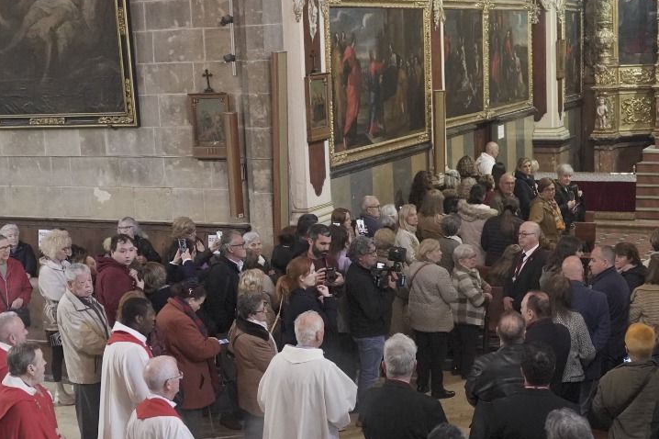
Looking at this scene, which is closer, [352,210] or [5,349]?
[5,349]

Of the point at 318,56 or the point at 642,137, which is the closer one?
the point at 318,56

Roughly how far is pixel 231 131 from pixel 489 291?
356 centimetres

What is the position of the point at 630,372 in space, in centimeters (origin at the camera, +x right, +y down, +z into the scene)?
(165, 84, 647)

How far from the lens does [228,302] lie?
9.96 meters

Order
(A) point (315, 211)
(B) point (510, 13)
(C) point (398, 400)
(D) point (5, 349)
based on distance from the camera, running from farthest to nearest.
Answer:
(B) point (510, 13), (A) point (315, 211), (D) point (5, 349), (C) point (398, 400)

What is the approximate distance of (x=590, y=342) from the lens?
26.5 feet

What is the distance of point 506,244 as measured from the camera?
39.3 feet

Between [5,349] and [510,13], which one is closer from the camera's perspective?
[5,349]

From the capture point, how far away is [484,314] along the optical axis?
10.5 meters

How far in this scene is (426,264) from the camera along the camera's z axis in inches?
392

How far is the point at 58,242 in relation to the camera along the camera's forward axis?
10.2m

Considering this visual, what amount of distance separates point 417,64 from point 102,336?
855 cm

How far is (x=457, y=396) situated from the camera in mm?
10686

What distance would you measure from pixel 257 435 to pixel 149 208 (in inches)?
191

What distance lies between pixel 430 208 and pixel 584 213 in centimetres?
499

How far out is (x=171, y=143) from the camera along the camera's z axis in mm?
13273

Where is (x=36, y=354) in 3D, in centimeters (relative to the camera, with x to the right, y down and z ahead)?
(-157, 73, 656)

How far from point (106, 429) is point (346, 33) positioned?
24.6 feet

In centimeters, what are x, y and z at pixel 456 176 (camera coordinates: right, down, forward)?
(162, -54, 1526)

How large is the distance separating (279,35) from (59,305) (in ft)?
15.4

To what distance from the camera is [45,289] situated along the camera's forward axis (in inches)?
409

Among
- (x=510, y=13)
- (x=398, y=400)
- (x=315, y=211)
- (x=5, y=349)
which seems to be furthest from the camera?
(x=510, y=13)
